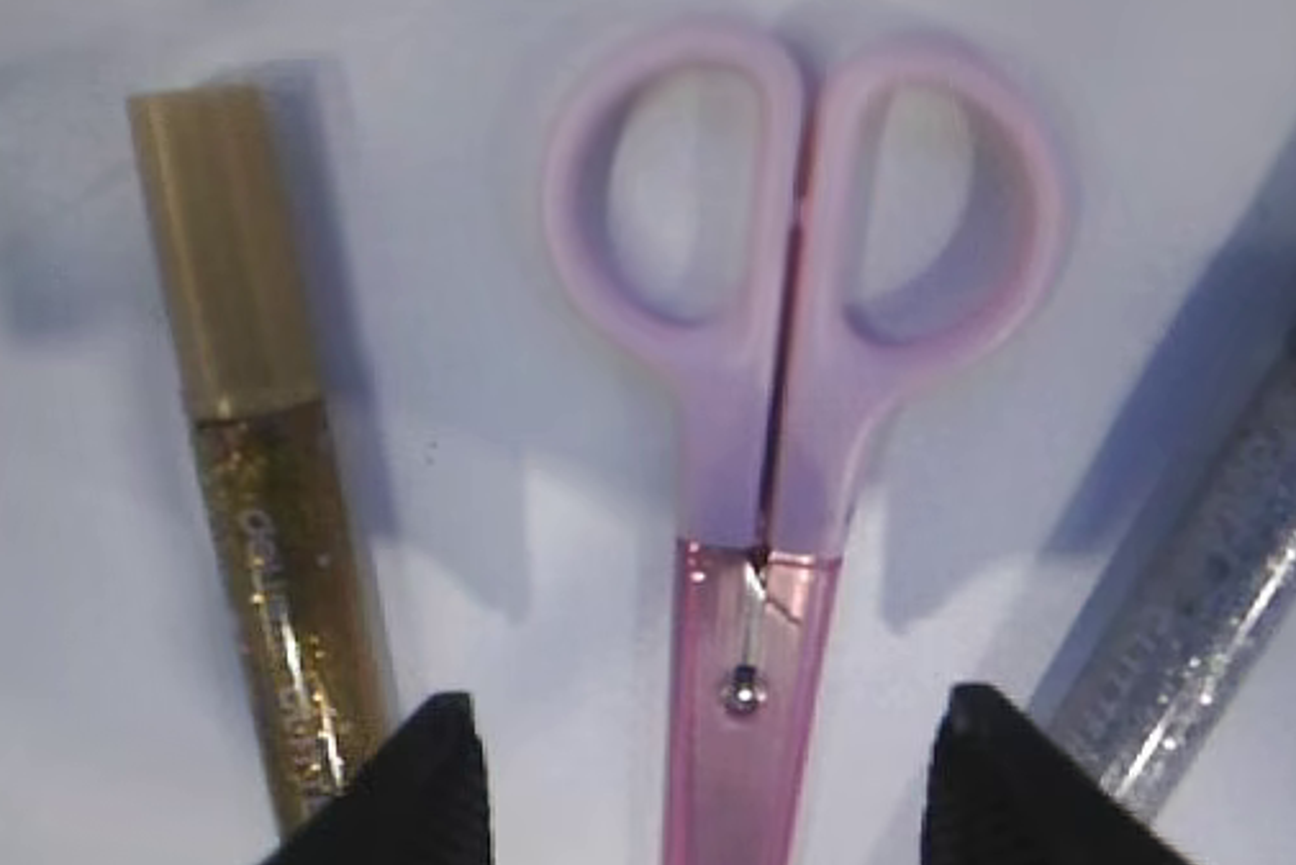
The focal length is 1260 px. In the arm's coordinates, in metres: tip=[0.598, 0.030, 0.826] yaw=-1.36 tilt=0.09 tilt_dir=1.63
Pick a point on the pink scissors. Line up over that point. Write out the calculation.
Pink scissors: pixel (771, 483)
Spot straight below the gripper: (713, 598)
Offset right in the image ≈ 0.006 m
Offset up in the image ≈ 0.013 m
Image right, in the arm's axes = (cos(yaw), sin(yaw)) = (cos(-1.36), sin(-1.36)) = (0.209, -0.978)
Image up, in the arm's axes = (-sin(yaw), cos(yaw)) = (0.978, 0.209)
Move = offset right · image right + offset up · image up = 0.006 · (0.209, -0.978) + 0.013 · (0.978, 0.209) = (0.014, -0.003) m
New position = tip + move = (0.598, 0.030) + (0.014, -0.003) = (0.612, 0.027) m
Distance to move = √(0.014² + (-0.003)²) = 0.014 m
Lined up to begin with (within 0.02 m)? 0.014 < 0.02, so yes
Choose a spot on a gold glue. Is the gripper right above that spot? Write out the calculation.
Gold glue: pixel (273, 537)
Spot straight below the gripper: (713, 598)
Offset right in the image ≈ -0.047 m
Offset up in the image ≈ 0.010 m
Image right, in the arm's axes = (cos(yaw), sin(yaw)) = (cos(-1.36), sin(-1.36)) = (0.209, -0.978)
Image up, in the arm's axes = (-sin(yaw), cos(yaw)) = (0.978, 0.209)
Move = offset right · image right + offset up · image up = -0.047 · (0.209, -0.978) + 0.010 · (0.978, 0.209) = (0.000, 0.048) m
New position = tip + move = (0.598, 0.030) + (0.000, 0.048) = (0.598, 0.078) m
Distance to move = √(0.000² + 0.048²) = 0.048 m
Lined up (within 0.02 m)? 0.048 ≥ 0.02, so no
